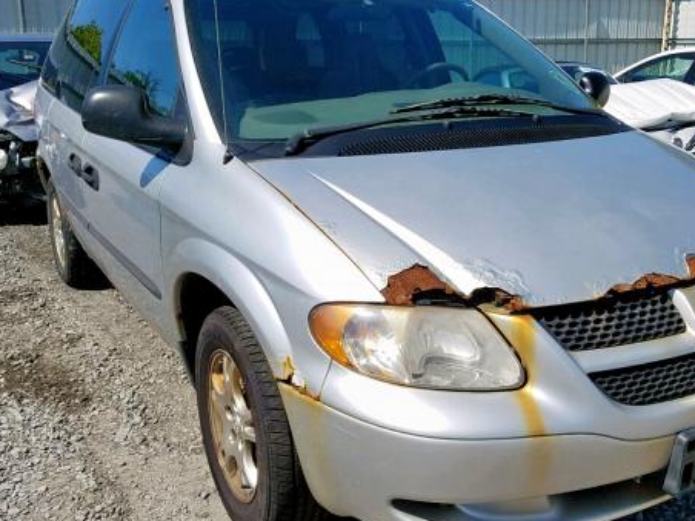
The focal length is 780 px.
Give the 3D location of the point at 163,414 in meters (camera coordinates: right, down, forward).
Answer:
(-0.79, 0.66, 3.45)

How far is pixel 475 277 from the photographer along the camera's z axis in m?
1.93

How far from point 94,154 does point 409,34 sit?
1.48 meters

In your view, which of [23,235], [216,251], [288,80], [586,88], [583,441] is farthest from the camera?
[23,235]

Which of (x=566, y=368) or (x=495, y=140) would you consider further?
(x=495, y=140)

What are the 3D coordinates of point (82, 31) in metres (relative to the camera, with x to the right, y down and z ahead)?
(-1.44, -1.24, 4.26)

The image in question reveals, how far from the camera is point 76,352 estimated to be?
4122 mm

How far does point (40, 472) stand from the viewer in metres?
3.01

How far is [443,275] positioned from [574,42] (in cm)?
1709

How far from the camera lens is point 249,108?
269cm

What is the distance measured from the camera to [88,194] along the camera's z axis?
3709 millimetres

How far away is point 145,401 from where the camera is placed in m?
3.56

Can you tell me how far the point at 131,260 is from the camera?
323 cm

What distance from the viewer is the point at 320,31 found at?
10.0ft

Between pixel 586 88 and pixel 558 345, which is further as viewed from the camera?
pixel 586 88

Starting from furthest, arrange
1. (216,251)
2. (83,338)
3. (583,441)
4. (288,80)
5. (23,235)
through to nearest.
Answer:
1. (23,235)
2. (83,338)
3. (288,80)
4. (216,251)
5. (583,441)

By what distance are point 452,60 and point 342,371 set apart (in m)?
1.89

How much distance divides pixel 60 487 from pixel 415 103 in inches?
74.9

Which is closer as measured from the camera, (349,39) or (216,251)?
(216,251)

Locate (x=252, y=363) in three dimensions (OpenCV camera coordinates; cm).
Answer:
(-27, 29, 223)

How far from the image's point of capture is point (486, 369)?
1873 millimetres

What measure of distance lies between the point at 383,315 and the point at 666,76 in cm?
872

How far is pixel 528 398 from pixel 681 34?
1918 centimetres
